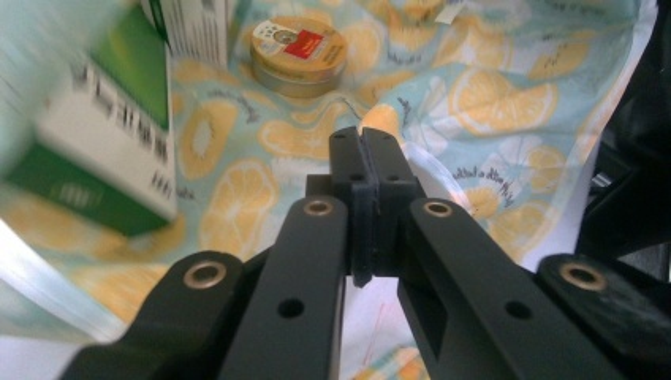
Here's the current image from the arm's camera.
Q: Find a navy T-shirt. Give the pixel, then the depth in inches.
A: Can't see any navy T-shirt.
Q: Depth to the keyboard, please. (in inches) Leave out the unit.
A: Not in view.
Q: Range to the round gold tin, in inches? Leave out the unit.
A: 10.9
